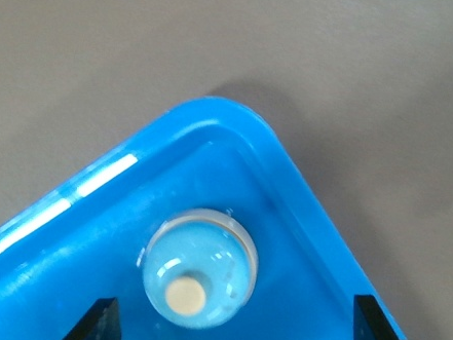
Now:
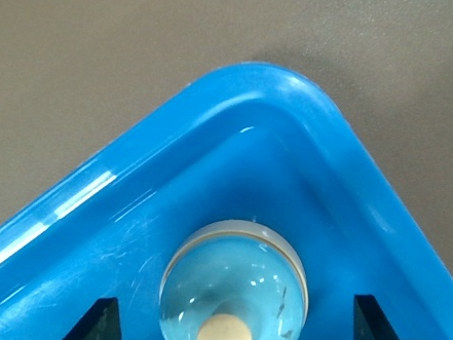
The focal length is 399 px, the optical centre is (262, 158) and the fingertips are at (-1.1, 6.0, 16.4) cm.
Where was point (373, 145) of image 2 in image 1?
[304, 156]
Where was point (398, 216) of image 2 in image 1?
[318, 217]
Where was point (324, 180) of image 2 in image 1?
[267, 184]
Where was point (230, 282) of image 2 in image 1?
[193, 255]
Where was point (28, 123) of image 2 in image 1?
[50, 127]
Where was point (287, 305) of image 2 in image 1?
[234, 274]
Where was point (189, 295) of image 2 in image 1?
[164, 263]
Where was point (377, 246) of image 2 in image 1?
[303, 236]
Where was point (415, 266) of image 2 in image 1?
[329, 253]
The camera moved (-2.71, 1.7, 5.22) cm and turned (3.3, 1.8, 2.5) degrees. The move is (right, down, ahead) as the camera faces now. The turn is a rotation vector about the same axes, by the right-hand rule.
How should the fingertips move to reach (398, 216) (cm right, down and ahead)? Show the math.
Same point in image 1: (318, 217)
Lens distortion: small
Corrected for the turn = (318, 217) rotated by (-3.3, -1.8, -2.5) degrees = (309, 238)
Parallax in x = 309 - 398 = -89 px
Pixels from centre = 309 - 262 = 47 px
Depth = (focal length × move right - pixels from centre × move ahead) / parallax = (399 × (-2.71) - 47 × 5.22) / (-89) = (-1081.29 - 245.34) / (-89) = -1326.63 / (-89) = 14.9 cm
Right of the camera = (x - centre x) × depth / focal length = (398 - 262) × 14.9 / 399 = 5.1 cm
Down from the camera = (y - centre y) × depth / focal length = (216 - 158) × 14.9 / 399 = 2.2 cm
From the fingertips = (right, down, depth) - fingertips = (5.1, 2.2, 14.9) - (-1.1, 6.0, 16.4) = (6.2, -3.8, -1.5) cm
Is that point where the fingertips would close? no
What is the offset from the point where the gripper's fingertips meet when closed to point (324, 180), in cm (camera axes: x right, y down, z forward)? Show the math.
Same point in image 1: (267, 184)
Lens distortion: small
Corrected for the turn = (267, 184) rotated by (-3.3, -1.8, -2.5) degrees = (256, 207)
Parallax in x = 256 - 324 = -68 px
Pixels from centre = 256 - 262 = -6 px
Depth = (focal length × move right - pixels from centre × move ahead) / parallax = (399 × (-2.71) - (-6) × 5.22) / (-68) = (-1081.29 - (-31.32)) / (-68) = -1049.97 / (-68) = 15.4 cm
Right of the camera = (x - centre x) × depth / focal length = (324 - 262) × 15.4 / 399 = 2.4 cm
Down from the camera = (y - centre y) × depth / focal length = (180 - 158) × 15.4 / 399 = 0.8 cm
From the fingertips = (right, down, depth) - fingertips = (2.4, 0.8, 15.4) - (-1.1, 6.0, 16.4) = (3.5, -5.2, -1.0) cm
Is that point where the fingertips would close? no
